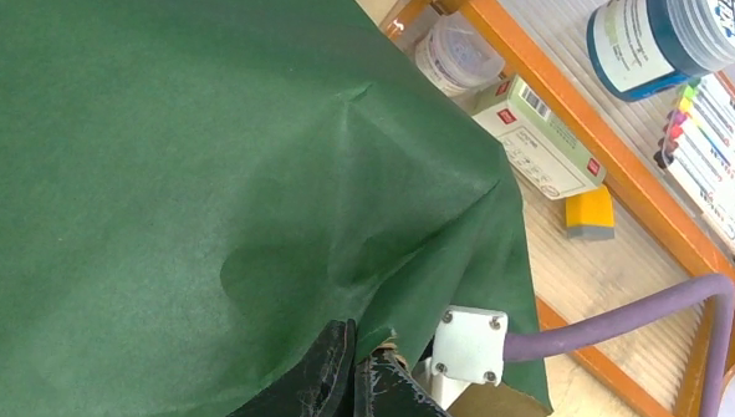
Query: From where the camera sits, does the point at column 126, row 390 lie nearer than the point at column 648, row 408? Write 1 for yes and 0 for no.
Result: 1
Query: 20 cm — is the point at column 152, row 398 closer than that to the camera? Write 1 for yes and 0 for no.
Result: 1
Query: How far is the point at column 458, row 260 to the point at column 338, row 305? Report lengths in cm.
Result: about 3.8 cm
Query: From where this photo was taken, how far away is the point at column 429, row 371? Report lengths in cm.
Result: about 15.1 cm
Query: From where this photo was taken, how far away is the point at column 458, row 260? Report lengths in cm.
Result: about 15.7 cm
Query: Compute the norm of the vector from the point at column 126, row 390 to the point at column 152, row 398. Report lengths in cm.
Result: about 0.8 cm
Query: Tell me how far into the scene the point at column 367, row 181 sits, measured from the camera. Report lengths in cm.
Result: about 15.9 cm
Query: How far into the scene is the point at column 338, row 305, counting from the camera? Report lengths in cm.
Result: about 16.1 cm
